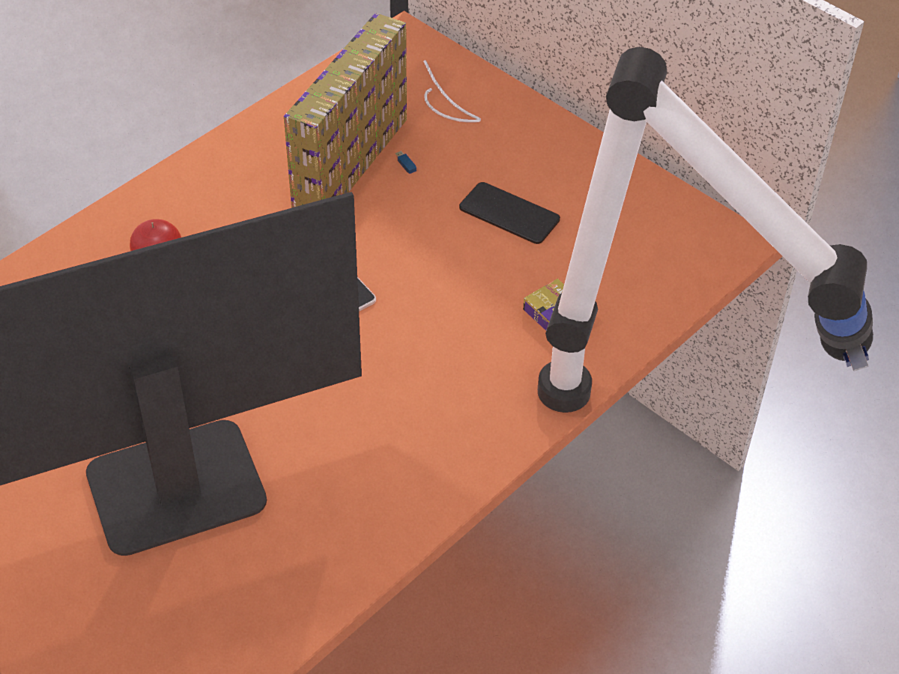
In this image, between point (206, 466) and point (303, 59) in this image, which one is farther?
point (303, 59)

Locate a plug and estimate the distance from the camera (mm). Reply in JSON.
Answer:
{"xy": [406, 162], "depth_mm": 2528}

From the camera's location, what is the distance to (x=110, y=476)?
210.2 centimetres

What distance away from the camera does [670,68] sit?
2.433 metres

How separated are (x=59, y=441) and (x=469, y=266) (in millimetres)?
734

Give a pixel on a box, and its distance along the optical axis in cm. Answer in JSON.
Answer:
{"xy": [347, 113], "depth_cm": 237.8}

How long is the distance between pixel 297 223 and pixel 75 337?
0.968ft

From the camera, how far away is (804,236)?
5.672 ft

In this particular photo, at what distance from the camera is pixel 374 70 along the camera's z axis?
241.1cm

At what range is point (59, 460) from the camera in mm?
1962

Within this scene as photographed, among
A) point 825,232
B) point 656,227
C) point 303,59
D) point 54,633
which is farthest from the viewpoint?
point 303,59

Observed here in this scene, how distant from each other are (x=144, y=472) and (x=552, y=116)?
3.186 ft

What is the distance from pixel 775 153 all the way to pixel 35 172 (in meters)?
1.777

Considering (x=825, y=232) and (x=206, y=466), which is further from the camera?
(x=825, y=232)

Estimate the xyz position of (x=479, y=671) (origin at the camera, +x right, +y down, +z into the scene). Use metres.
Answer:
(0.051, 0.573, 2.622)

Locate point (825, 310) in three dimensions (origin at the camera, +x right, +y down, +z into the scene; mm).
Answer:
(427, -30, 1737)

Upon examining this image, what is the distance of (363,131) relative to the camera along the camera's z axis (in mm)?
2460

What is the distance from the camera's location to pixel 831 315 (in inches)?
68.53

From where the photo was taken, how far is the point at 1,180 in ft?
11.175
